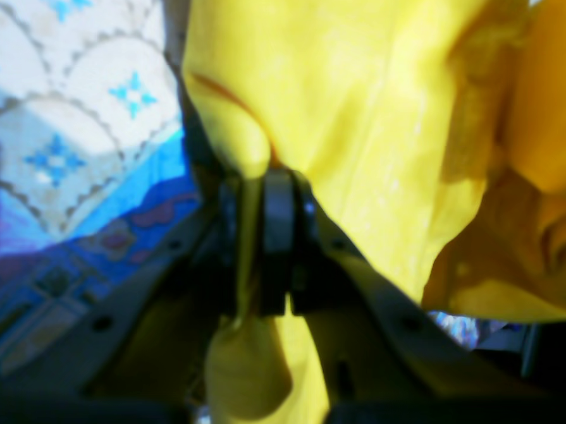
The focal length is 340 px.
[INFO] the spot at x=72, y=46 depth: 0.09 metres
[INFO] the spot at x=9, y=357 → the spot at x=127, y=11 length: 0.10 metres
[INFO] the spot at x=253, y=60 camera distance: 0.10 metres
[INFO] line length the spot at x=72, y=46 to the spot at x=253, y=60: 0.05 metres
